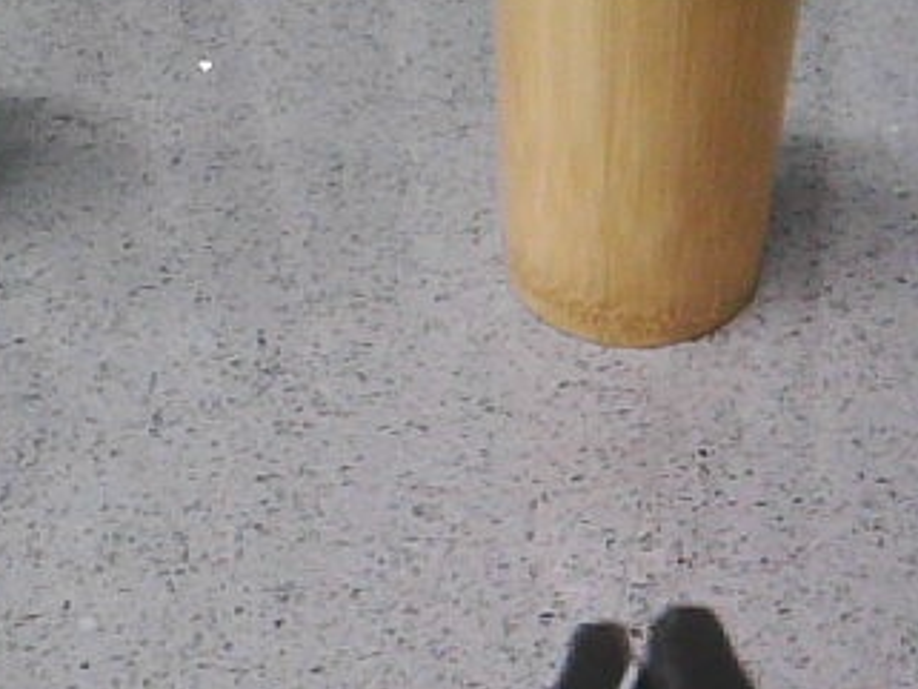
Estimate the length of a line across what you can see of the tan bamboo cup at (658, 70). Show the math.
Physical size ≈ 7.5 cm
Edges: (501, 70), (790, 70)
Size in the image = 790 - 501 = 289 px
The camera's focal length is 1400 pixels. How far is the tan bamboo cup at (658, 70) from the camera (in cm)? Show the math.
Distance from the camera = focal length * physical size / size in the image = 1400 * 7.5 / 289 = 36.3 cm
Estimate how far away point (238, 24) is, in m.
0.515
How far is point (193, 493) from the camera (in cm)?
35.9
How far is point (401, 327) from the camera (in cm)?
40.7
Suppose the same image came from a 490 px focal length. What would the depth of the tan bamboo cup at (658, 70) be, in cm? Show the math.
Distance from the camera = focal length * physical size / size in the image = 490 * 7.5 / 289 = 12.7 cm
